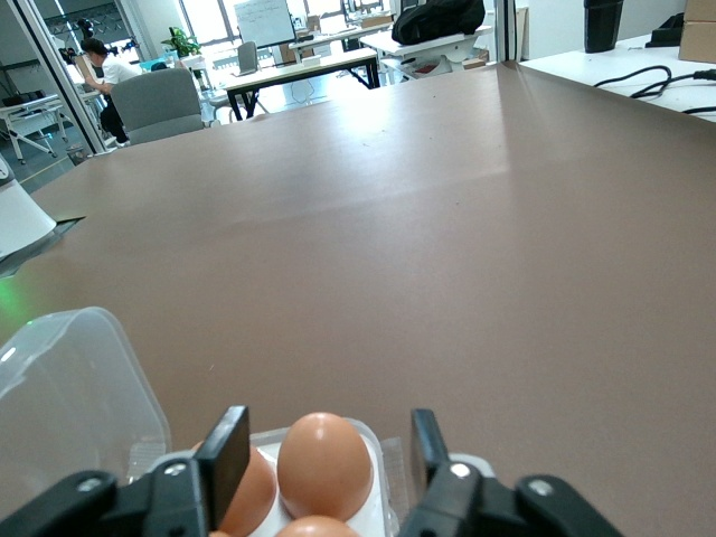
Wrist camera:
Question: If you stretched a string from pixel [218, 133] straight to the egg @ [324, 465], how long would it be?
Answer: approximately 42.5 in

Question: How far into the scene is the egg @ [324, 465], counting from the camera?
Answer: approximately 6.8 in

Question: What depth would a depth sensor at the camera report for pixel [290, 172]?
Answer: approximately 27.7 in

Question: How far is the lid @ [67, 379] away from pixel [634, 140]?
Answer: approximately 24.5 in

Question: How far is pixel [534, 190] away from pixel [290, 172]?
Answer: approximately 15.3 in

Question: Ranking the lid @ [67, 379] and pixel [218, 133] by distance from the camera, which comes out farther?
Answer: pixel [218, 133]

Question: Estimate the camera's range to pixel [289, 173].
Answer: approximately 27.6 in

